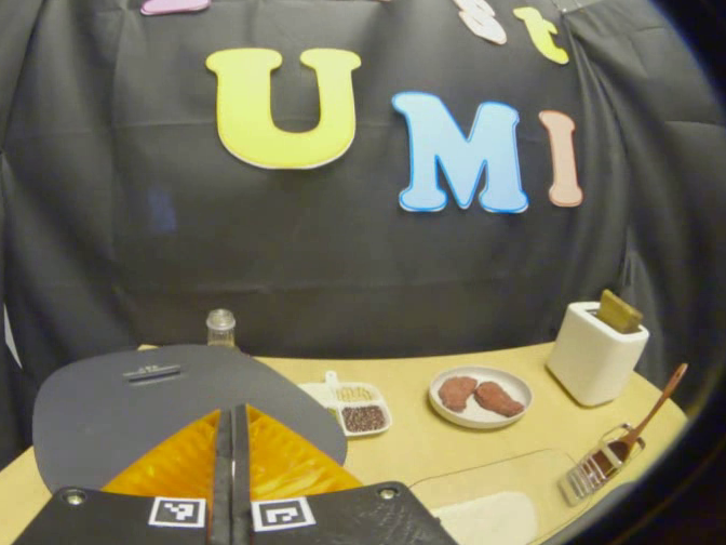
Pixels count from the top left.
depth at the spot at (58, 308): 0.59 m.
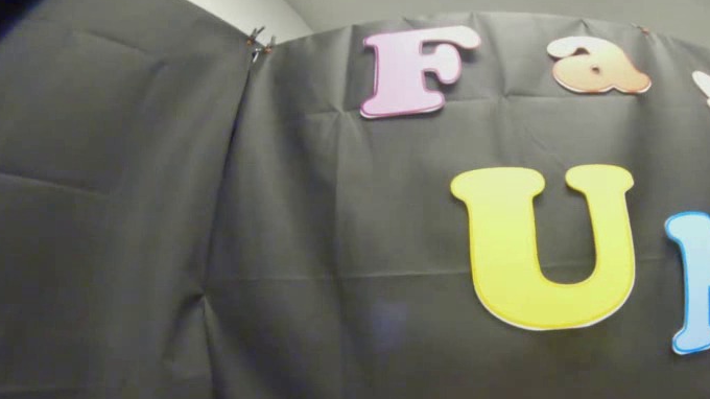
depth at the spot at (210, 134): 0.77 m.
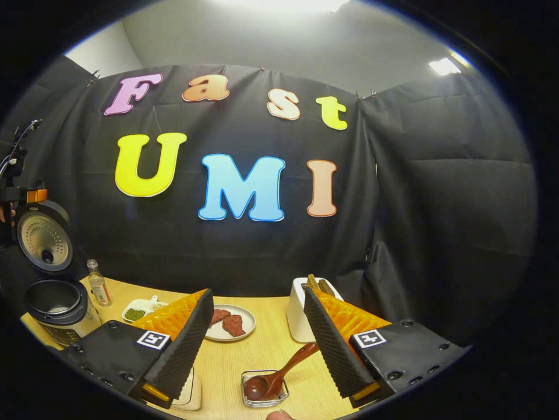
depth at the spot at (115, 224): 0.58 m.
